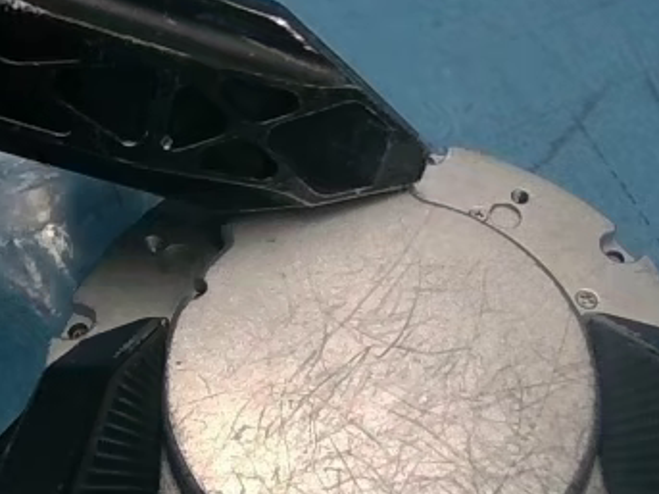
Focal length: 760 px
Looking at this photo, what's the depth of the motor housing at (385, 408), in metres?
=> Looks like 0.092 m.
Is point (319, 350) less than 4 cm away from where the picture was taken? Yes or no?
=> No
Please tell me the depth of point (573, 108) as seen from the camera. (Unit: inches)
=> Estimated at 7.0 in.
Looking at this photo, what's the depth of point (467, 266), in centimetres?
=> The camera is 10.5 cm from point (467, 266).
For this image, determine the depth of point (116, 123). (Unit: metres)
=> The depth is 0.095 m.
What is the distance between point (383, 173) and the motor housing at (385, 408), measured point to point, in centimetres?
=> About 3.4 cm apart.
